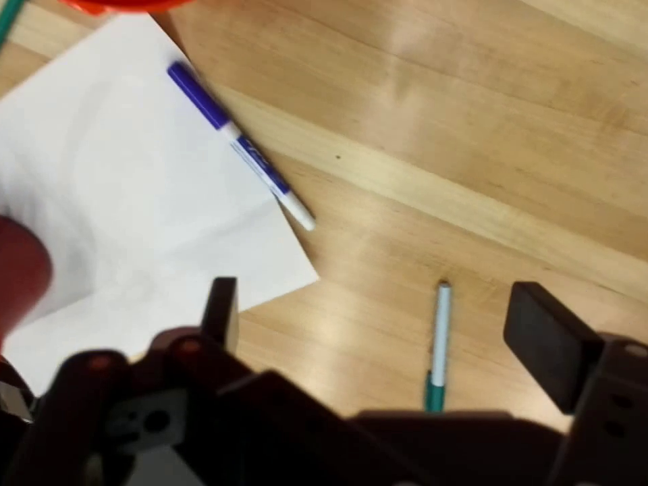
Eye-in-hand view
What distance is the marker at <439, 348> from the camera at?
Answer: around 380 mm
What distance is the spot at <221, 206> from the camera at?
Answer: around 341 mm
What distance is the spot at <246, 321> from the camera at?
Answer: around 389 mm
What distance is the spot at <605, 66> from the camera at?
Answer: around 300 mm
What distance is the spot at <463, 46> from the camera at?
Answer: around 295 mm
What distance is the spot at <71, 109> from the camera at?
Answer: around 310 mm
